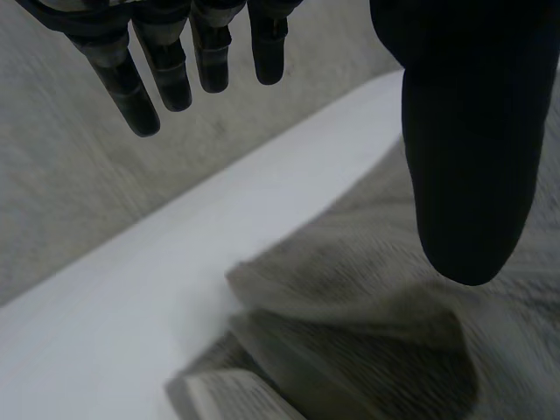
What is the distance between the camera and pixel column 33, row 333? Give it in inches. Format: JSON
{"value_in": 14.4}
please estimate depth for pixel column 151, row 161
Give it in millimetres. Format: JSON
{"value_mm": 596}
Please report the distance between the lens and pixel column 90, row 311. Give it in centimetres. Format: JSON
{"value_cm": 35.1}
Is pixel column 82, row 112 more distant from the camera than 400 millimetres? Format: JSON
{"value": true}
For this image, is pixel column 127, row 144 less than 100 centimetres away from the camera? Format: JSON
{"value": true}
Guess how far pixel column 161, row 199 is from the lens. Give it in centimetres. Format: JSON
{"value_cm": 61.2}
